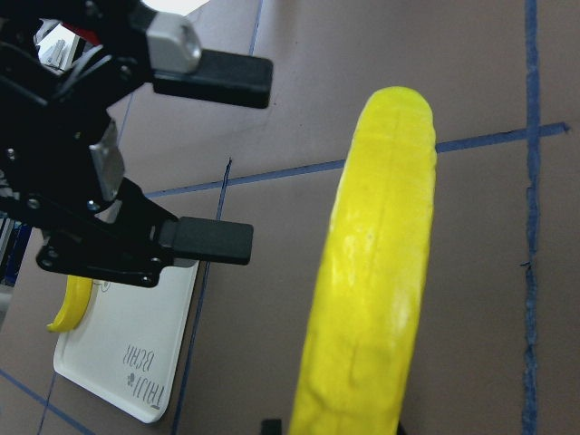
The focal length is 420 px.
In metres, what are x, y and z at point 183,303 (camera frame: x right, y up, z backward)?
(-0.151, -0.122, -0.587)

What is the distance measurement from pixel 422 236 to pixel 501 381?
0.247 m

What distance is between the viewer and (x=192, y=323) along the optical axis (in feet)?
1.864

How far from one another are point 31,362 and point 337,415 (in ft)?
3.220

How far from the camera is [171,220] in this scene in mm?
264

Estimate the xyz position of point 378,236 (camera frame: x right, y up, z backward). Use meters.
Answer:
(0.026, -0.006, -0.125)

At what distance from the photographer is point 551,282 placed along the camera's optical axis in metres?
0.308

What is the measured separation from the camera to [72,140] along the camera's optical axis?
0.603 ft

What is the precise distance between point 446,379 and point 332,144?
0.278 meters

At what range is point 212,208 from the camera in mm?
614

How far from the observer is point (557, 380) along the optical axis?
0.947 feet

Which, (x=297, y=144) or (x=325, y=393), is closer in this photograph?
(x=325, y=393)

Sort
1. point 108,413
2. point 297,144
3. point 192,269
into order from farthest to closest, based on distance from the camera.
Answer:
point 108,413
point 192,269
point 297,144

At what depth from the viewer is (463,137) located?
387 millimetres

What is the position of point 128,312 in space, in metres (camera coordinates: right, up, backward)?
(-0.265, -0.157, -0.682)

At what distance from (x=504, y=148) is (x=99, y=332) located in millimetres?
683

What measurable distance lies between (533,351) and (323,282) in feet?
0.832

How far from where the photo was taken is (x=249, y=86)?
0.169 m

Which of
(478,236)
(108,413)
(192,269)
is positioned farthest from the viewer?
(108,413)

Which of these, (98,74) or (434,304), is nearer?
(98,74)

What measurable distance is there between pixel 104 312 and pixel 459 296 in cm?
61.4

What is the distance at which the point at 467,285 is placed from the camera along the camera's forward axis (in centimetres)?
34.7
